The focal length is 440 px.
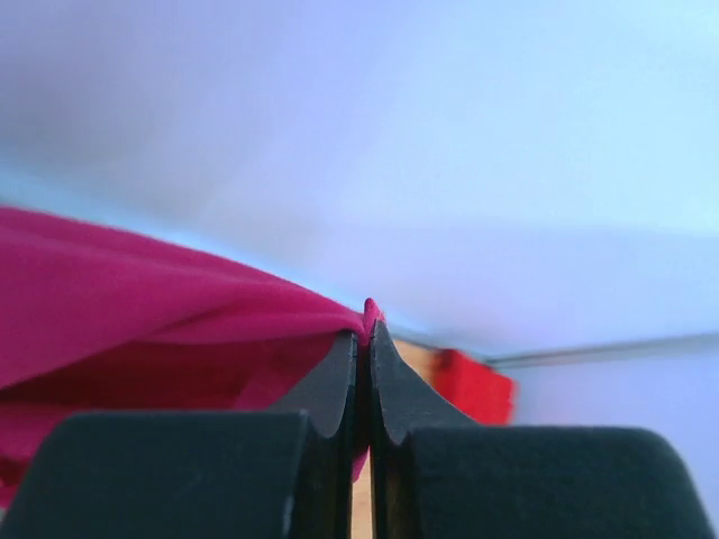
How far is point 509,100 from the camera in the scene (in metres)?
0.277

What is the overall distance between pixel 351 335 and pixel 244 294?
0.039 metres

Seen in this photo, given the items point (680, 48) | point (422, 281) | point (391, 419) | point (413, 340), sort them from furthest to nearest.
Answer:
point (413, 340), point (422, 281), point (680, 48), point (391, 419)

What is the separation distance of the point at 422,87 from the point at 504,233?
21.9cm

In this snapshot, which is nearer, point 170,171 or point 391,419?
point 391,419

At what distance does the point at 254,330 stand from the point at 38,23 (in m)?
0.226

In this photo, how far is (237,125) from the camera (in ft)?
0.996

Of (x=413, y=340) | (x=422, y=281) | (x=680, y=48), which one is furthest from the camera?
(x=413, y=340)

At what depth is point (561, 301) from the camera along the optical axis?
0.636 metres

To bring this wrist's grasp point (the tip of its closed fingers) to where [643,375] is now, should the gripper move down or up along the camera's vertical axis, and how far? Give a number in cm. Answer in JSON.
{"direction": "down", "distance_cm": 18.2}

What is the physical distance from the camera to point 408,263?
517 millimetres

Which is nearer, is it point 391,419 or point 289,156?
point 391,419

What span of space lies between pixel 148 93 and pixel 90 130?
0.069 meters

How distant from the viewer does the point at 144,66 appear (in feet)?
0.843

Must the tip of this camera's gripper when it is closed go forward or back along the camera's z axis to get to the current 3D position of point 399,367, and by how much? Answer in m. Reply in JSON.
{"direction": "back", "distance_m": 0.046}

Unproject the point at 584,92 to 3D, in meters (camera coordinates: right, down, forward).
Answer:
(0.135, -0.111, 0.269)

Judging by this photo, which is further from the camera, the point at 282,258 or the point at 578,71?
the point at 282,258

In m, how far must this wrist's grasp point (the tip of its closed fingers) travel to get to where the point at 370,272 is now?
0.397

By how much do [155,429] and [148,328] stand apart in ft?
0.380

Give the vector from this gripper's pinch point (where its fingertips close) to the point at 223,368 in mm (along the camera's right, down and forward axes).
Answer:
(-48, 12, -1)

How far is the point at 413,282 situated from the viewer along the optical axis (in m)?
0.576

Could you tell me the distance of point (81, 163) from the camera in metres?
0.348

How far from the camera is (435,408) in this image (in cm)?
8.0

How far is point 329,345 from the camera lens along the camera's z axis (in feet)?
0.464

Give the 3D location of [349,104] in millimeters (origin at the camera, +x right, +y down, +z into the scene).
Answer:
(-11, -109, 284)

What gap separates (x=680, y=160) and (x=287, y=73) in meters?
0.295

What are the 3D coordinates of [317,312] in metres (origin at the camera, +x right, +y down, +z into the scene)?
(-0.016, 0.013, 0.143)
